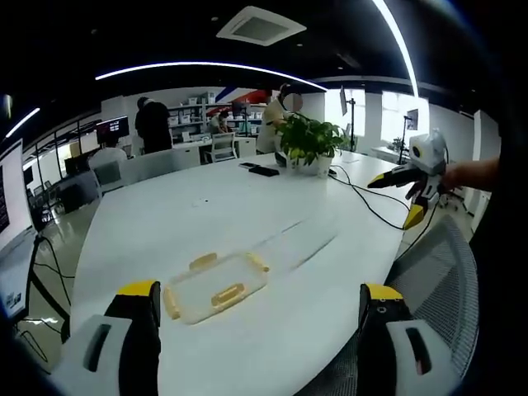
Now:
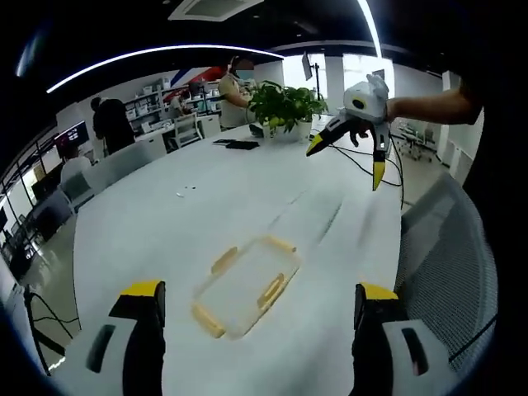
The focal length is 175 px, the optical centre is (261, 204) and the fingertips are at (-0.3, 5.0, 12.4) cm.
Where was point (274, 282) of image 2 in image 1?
[231, 288]
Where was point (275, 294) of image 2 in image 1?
[233, 300]
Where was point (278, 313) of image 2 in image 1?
[229, 316]
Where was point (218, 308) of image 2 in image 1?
[184, 297]
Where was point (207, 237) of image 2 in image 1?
[200, 242]
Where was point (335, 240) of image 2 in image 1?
[310, 270]
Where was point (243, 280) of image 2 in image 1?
[213, 282]
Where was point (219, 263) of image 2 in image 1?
[197, 262]
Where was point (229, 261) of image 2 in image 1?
[208, 264]
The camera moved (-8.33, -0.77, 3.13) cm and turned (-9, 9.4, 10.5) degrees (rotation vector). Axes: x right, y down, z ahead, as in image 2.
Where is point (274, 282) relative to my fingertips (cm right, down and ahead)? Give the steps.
In image 1: (231, 288)
Lens distortion: small
With the camera's turn undone = (231, 288) rotated by (9, -9.4, -10.5) degrees = (217, 265)
Shift in x = 217 − 274 = -57 px
Pixels from centre = 217 − 261 = -44 px
Depth = (focal length × move right − pixels from centre × move ahead) / shift = (175 × (-8.33) − (-44) × 3.13) / (-57) = (-1457.75 − (-137.72)) / (-57) = -1320.03 / (-57) = 23.2 cm
Right of the camera ≈ 1.8 cm
Down from the camera ≈ 11.2 cm
Offset = (right, down, depth) − fingertips = (1.8, 11.2, 23.2) − (-0.3, 5.0, 12.4) = (2.1, 6.2, 10.8) cm
Between the fingers? no
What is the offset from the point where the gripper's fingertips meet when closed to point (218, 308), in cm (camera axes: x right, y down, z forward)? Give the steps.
In image 1: (184, 297)
Lens distortion: too large to triangulate
Depth by eye ≈ 22.6 cm
Right of the camera ≈ -6.5 cm
Down from the camera ≈ 15.8 cm
Offset = (right, down, depth) − fingertips = (-6.5, 15.8, 22.6) − (-0.3, 5.0, 12.4) = (-6.2, 10.8, 10.2) cm
Between the fingers? no
